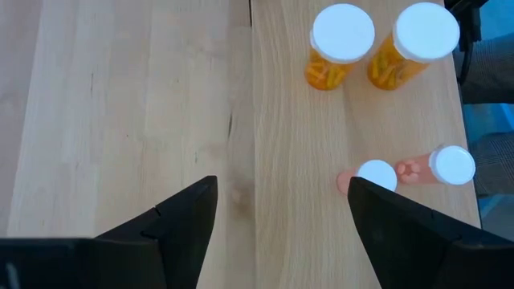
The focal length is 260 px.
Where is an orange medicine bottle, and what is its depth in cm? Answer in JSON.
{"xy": [422, 40], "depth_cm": 18.4}
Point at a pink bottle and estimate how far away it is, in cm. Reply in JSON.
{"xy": [445, 167], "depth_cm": 17.3}
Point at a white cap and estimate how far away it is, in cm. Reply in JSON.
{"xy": [343, 28], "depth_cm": 18.8}
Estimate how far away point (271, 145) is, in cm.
24.2
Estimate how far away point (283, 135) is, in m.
0.243
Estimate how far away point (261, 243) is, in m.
0.227
